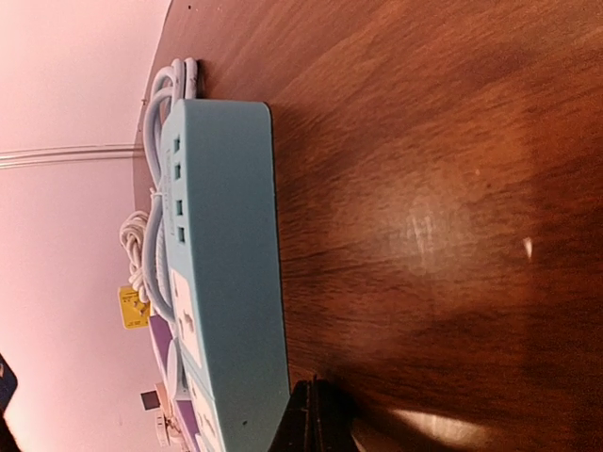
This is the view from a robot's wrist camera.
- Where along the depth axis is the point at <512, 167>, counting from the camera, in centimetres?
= 4.5
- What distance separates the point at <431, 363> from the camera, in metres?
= 0.061
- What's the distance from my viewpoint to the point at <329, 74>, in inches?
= 3.2
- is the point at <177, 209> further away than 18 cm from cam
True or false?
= False.
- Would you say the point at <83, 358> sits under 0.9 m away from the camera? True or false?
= True.
